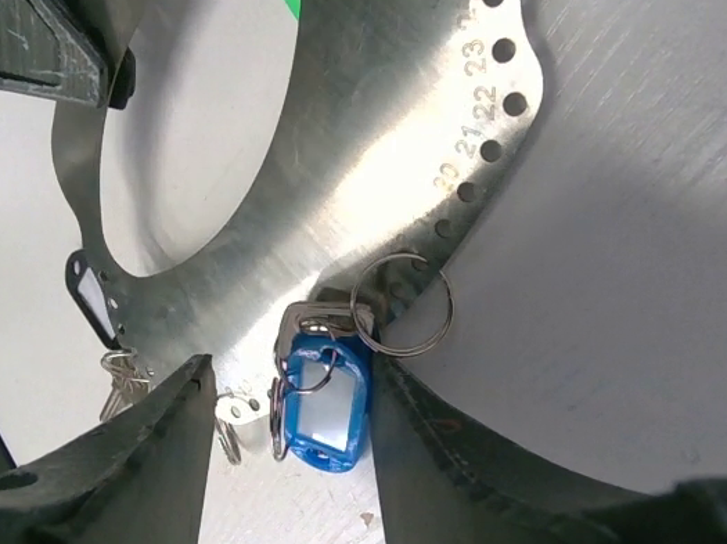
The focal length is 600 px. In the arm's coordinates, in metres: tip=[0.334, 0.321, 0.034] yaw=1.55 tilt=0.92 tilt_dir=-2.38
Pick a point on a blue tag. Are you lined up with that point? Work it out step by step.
Blue tag: pixel (327, 413)
Where the gripper would land if lowered straight down: (304, 360)
Offset right in the picture ≈ 0.005 m
Offset up in the picture ≈ -0.014 m
Picture right, in the arm's axes = (cos(yaw), sin(yaw)) = (cos(1.55), sin(1.55)) = (0.021, 1.000)
Picture up, in the arm's axes = (-sin(yaw), cos(yaw)) = (-1.000, 0.021)
Move = offset right * picture right + offset up * picture up = 0.005 * (0.021, 1.000) + (-0.014) * (-1.000, 0.021) = (0.014, 0.005) m
New position = tip + move = (0.334, 0.321) + (0.014, 0.005) = (0.348, 0.326) m
Length of the move = sqrt(0.014^2 + 0.005^2) = 0.015 m
Lined up (within 0.02 m)? 0.015 < 0.02, so yes
